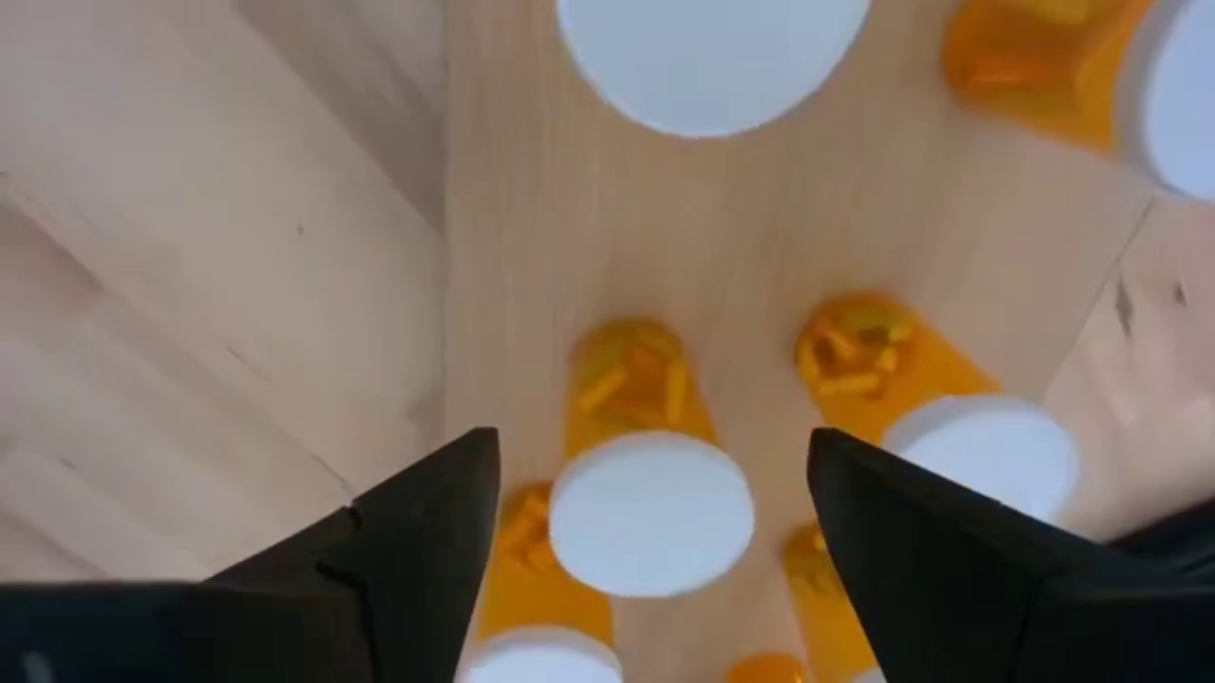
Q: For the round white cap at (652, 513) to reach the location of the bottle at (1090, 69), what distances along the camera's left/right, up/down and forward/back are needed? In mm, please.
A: 74 millimeters right; 84 millimeters up; 27 millimeters back
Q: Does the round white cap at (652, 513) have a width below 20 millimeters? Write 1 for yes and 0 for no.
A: 0
